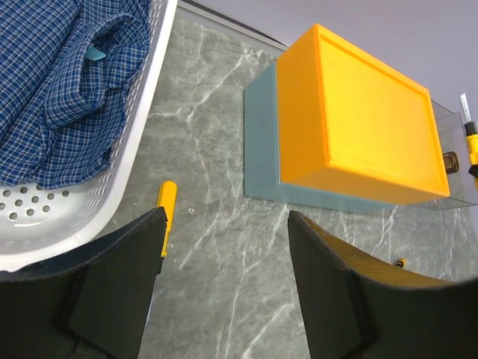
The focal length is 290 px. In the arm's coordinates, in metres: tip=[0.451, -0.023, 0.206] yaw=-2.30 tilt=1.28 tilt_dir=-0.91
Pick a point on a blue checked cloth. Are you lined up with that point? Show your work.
Blue checked cloth: at (68, 90)
Going straight down, the gripper lands at: (137, 251)
Offset right in the picture ≈ -0.088 m
Offset up in the picture ≈ 0.112 m
Picture right, in the arm's axes = (cos(yaw), sin(yaw)) = (cos(-2.30), sin(-2.30)) = (-0.666, -0.746)
Picture up, in the arm's axes = (-sin(yaw), cos(yaw)) = (0.746, -0.666)
Move = offset right × picture right + offset up × picture up = -0.088 × (-0.666, -0.746) + 0.112 × (0.746, -0.666) = (0.142, -0.009) m
Target = tip + move = (0.451, -0.023) + (0.142, -0.009) = (0.593, -0.032) m
Distance to move = √(0.142² + (-0.009)²) = 0.142 m
Lined up (within 0.02 m)? 0.142 ≥ 0.02, so no
